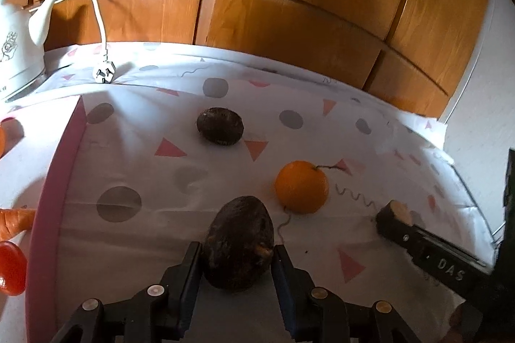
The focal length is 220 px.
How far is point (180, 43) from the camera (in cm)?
32.9
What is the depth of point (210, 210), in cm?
14.2
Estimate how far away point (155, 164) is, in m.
0.157
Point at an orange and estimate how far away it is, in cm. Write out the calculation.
Position in the image: (302, 186)
Edges: (278, 173), (325, 201)
Apparent span = sqrt((325 - 278)^2 + (201 - 173)^2) = 55 px
Actual span: about 4.0 cm
Distance = focal length * actual span / apparent span = 220 * 4.0 / 55 = 16.0 cm
